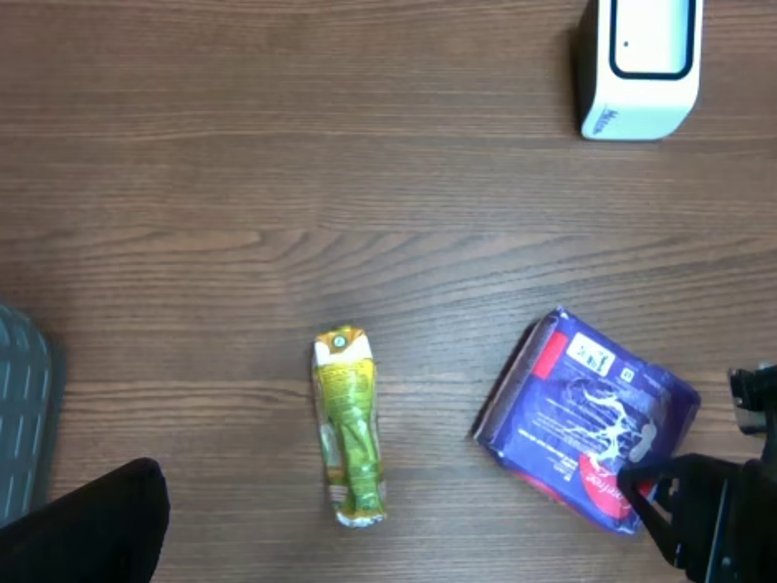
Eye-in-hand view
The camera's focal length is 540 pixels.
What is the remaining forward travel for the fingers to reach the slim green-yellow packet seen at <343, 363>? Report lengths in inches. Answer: 9.8 inches
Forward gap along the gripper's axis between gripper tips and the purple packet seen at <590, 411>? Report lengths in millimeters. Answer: 241 millimeters
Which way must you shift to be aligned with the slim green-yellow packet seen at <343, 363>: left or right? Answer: left
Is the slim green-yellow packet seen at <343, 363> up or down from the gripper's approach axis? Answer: down
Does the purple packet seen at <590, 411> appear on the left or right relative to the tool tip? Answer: right
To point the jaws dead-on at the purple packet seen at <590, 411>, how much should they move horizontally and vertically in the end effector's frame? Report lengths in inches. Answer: right by 4.2 inches and down by 6.7 inches
